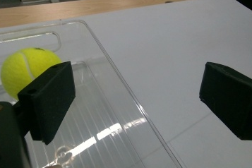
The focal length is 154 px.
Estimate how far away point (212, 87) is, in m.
0.09
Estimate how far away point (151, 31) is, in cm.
34.2
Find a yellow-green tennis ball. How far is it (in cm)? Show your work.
Location: (25, 71)
Opposite edges: (3, 86), (45, 49)
Apparent span = √((45 - 3)² + (86 - 49)²) = 56 px
True span ≈ 5.7 cm
Distance = focal length · true span / apparent span = 154 · 5.7 / 56 = 15.7 cm
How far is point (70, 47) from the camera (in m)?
0.27
